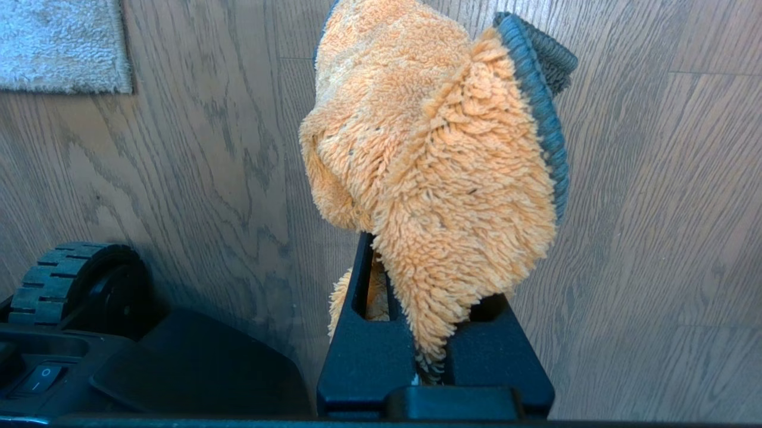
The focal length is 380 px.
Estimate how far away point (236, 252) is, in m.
0.477
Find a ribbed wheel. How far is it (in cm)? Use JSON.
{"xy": [59, 281], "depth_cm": 37.3}
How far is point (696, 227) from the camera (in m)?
0.449
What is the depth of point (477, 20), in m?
0.359
